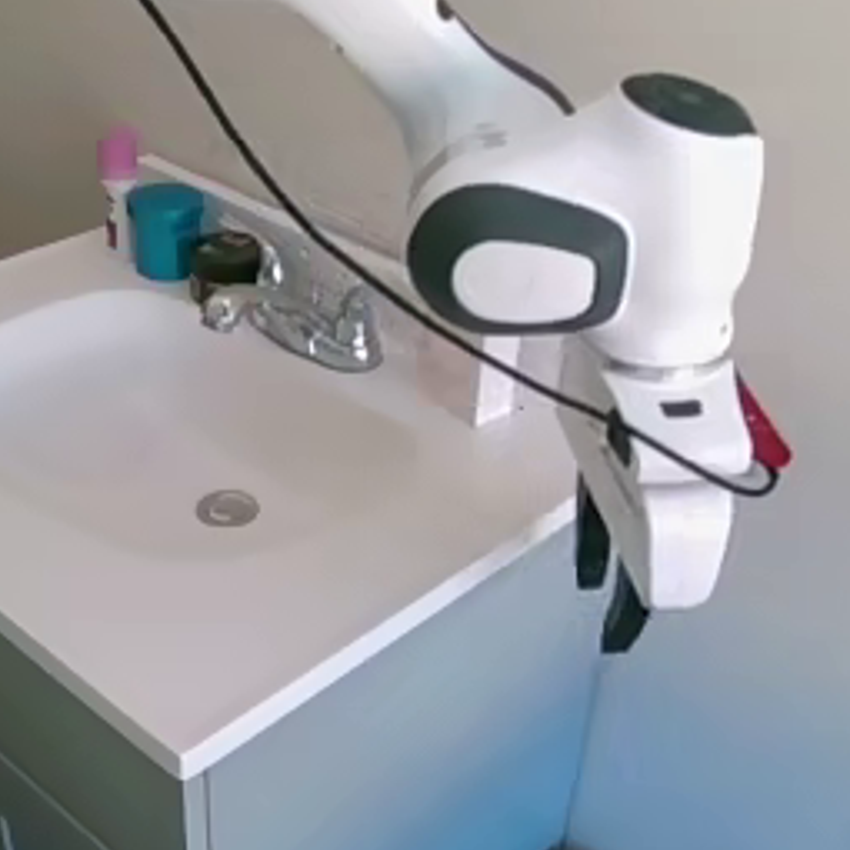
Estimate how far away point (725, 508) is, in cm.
67.3
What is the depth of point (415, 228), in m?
0.642
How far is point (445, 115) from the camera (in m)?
0.701
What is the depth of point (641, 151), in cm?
61.2
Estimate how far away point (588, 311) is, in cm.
64.2
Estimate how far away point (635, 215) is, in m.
0.626
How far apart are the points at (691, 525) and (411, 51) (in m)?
0.290
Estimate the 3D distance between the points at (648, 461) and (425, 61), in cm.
24.5
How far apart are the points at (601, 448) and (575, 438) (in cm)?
5.4
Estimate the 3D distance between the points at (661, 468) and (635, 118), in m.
0.171
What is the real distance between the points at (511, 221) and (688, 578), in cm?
21.3
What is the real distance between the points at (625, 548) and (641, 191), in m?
0.203
